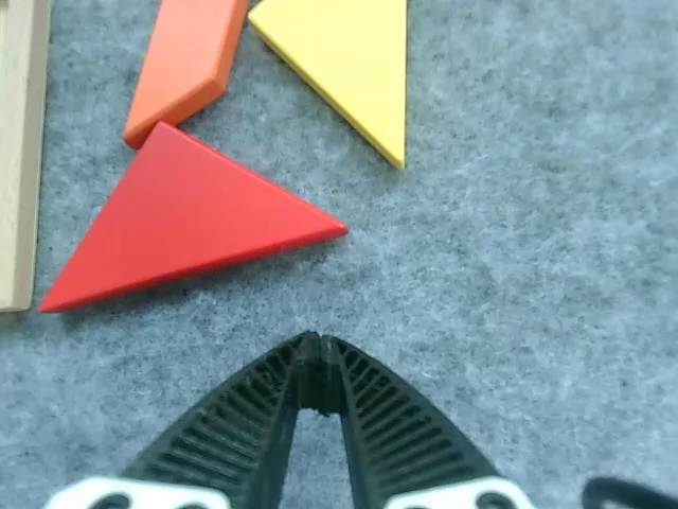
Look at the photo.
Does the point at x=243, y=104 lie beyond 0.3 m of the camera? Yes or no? No
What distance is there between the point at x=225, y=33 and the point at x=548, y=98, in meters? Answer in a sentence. A straight line from the point at x=225, y=33 to the point at x=548, y=98 would be 0.100 m long.
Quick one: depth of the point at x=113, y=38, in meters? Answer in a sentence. The camera sees the point at x=113, y=38 at a depth of 0.163 m.
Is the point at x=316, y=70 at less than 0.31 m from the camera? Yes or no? Yes
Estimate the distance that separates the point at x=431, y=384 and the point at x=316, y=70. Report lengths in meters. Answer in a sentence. The real-world distance between the point at x=431, y=384 and the point at x=316, y=70 is approximately 0.096 m.
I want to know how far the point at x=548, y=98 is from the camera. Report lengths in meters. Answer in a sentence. The camera depth at the point at x=548, y=98 is 0.141 m.
